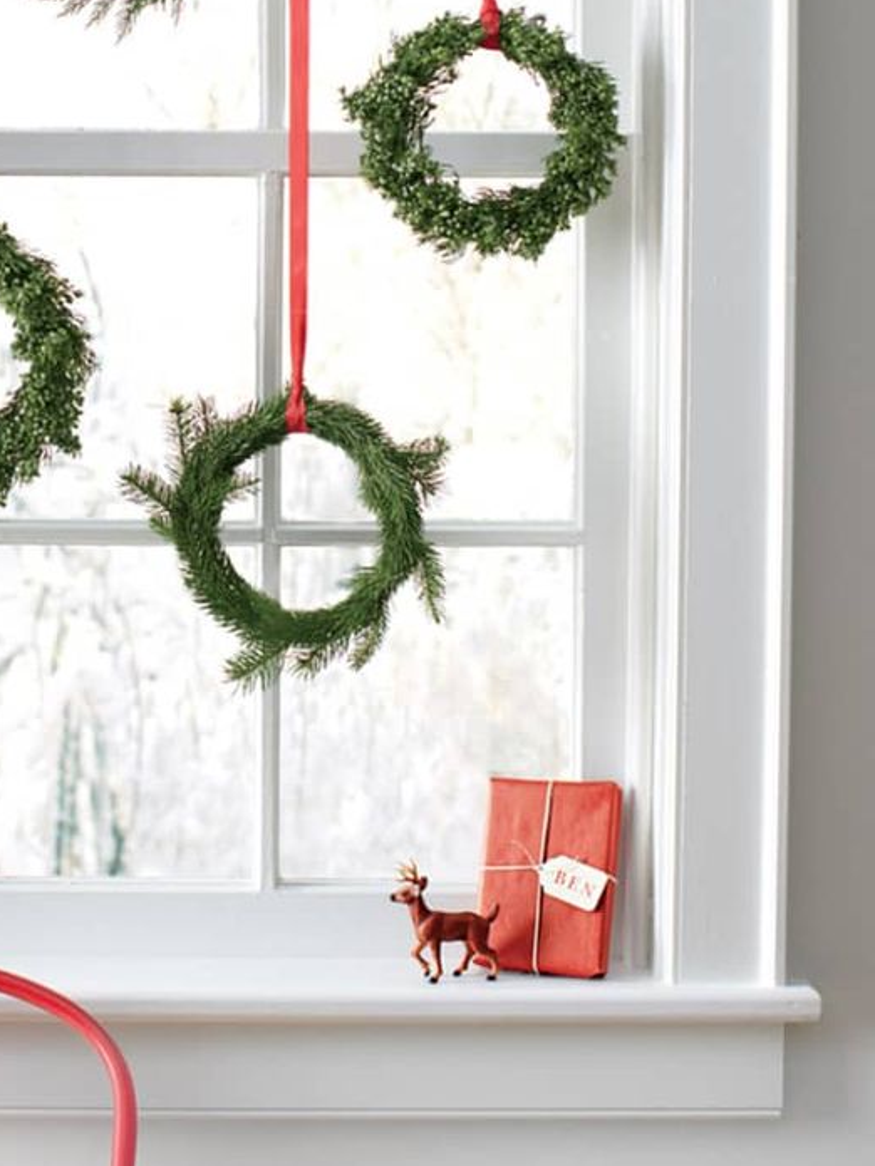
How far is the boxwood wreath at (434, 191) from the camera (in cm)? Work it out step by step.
Endpoints: (341, 106), (618, 106)
Actual span ≈ 28.1 cm
Apparent span = 618 − 341 = 277 px
Focal length ≈ 1720 px
Depth = focal length × actual span / apparent span = 1720 × 28.1 / 277 = 174.5 cm
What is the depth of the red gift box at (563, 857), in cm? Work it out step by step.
Endpoints: (553, 780), (554, 978)
Actual span ≈ 20.8 cm
Apparent span = √((554 − 553)² + (978 − 780)²) = 198 px
Depth = focal length × actual span / apparent span = 1720 × 20.8 / 198 = 180.7 cm
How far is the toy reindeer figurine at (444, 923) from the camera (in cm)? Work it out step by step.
Endpoints: (426, 877), (426, 981)
Actual span ≈ 10.7 cm
Apparent span = 981 − 877 = 104 px
Depth = focal length × actual span / apparent span = 1720 × 10.7 / 104 = 177.0 cm
